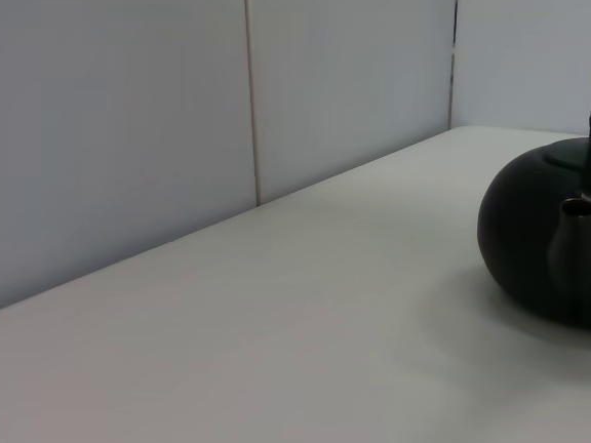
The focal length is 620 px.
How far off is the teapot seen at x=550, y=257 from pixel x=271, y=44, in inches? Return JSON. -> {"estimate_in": 13.1}
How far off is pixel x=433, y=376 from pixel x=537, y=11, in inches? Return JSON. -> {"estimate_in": 23.5}
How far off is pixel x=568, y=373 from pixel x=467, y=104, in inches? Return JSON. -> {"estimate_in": 23.5}
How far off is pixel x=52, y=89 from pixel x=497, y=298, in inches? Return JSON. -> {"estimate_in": 11.9}
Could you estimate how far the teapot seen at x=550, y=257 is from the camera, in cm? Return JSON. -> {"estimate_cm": 29.4}
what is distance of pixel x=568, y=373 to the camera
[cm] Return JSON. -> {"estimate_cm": 30.0}
